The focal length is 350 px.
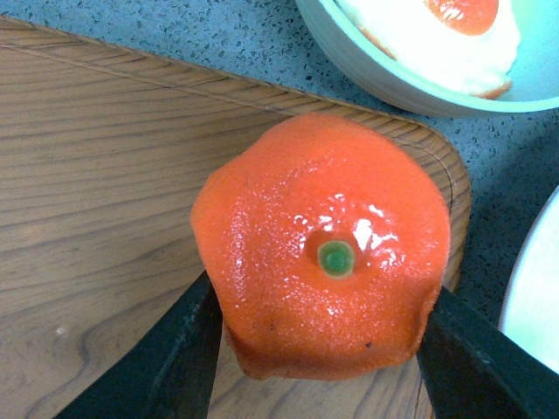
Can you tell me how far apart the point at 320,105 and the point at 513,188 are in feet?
0.328

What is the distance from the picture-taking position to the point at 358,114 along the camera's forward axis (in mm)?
141

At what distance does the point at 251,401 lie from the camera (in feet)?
0.418

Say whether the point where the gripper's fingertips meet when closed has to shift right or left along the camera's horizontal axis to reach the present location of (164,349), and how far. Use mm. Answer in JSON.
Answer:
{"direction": "left", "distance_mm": 32}

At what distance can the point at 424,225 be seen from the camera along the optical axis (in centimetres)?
7.7

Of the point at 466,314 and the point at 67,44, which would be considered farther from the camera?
the point at 67,44

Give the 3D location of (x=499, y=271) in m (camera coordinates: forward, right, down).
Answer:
(0.158, 0.100, 0.026)

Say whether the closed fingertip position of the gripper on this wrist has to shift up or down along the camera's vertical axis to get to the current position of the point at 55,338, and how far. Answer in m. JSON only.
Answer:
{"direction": "down", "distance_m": 0.024}

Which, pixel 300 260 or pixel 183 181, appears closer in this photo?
pixel 300 260

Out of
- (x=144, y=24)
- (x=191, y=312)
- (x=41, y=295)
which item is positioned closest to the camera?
(x=191, y=312)

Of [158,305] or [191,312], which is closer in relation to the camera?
[191,312]

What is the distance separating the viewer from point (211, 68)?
138 millimetres

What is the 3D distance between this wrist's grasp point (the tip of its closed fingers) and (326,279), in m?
0.027

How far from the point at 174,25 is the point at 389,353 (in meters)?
0.144

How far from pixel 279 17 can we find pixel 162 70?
0.184 feet

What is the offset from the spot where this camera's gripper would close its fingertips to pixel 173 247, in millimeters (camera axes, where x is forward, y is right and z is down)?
(25, -49, -6)

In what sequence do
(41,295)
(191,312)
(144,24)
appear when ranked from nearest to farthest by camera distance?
(191,312)
(41,295)
(144,24)

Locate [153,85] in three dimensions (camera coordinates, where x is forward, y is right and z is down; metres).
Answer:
(0.131, -0.048, -0.049)

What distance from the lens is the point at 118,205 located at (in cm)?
12.5

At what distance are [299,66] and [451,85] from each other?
6.1cm

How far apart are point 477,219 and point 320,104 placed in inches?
3.52

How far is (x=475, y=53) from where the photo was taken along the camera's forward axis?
0.444ft

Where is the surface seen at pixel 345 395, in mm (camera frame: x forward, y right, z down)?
(133, 25, 69)

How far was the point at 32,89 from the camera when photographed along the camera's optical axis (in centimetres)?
12.4

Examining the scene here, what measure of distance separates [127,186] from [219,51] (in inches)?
2.65

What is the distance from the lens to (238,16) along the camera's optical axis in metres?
0.147

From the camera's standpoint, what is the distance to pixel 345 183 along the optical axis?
0.075 metres
